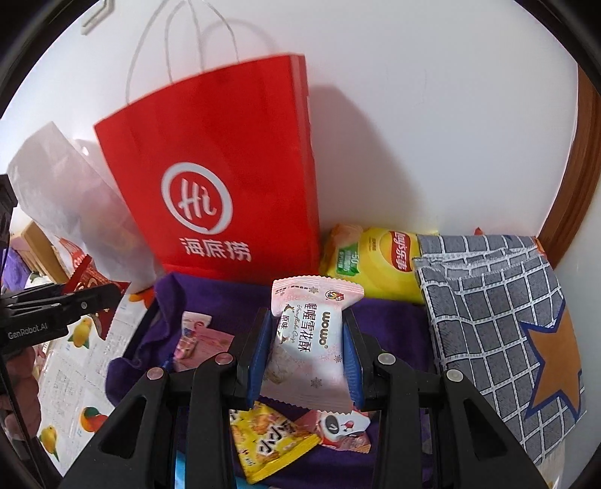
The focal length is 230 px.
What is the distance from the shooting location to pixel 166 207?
21.8 cm

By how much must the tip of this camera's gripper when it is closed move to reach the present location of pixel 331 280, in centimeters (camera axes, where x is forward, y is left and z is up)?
(0.2, -1.4, 2.2)

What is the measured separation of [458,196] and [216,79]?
0.34 m

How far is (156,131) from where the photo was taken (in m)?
0.15

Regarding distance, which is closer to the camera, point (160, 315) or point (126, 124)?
point (126, 124)

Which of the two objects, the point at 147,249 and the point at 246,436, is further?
the point at 147,249

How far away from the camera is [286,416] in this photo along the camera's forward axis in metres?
0.19

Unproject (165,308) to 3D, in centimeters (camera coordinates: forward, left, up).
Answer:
(27.0, 19.1, -7.2)

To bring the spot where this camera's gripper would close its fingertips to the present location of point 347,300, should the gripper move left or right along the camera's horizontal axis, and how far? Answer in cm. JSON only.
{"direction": "right", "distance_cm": 2.1}

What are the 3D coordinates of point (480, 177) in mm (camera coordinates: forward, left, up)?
(255, -259, 115)

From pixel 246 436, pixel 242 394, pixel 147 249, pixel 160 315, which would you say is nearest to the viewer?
pixel 242 394

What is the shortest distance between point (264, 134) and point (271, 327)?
0.431 ft

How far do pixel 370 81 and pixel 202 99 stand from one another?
0.607ft

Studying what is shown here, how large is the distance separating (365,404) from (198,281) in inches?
11.12

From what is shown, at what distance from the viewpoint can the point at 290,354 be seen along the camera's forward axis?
0.311ft

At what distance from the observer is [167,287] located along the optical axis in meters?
0.28

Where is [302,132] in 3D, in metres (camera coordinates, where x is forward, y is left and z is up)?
(0.159, 0.002, 0.094)

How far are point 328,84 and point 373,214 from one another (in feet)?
0.63

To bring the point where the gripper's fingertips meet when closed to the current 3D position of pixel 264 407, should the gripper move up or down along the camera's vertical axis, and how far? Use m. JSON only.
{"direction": "down", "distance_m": 0.089}

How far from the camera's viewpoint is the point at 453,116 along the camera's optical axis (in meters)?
0.21

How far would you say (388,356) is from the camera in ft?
0.25

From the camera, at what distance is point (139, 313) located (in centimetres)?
29.1

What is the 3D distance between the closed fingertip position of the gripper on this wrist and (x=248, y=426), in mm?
106

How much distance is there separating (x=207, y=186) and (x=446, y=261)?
289mm

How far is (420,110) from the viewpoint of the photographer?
213 millimetres

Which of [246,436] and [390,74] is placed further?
[390,74]

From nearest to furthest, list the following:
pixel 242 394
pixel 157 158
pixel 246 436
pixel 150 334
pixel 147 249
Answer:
pixel 242 394 < pixel 246 436 < pixel 157 158 < pixel 150 334 < pixel 147 249
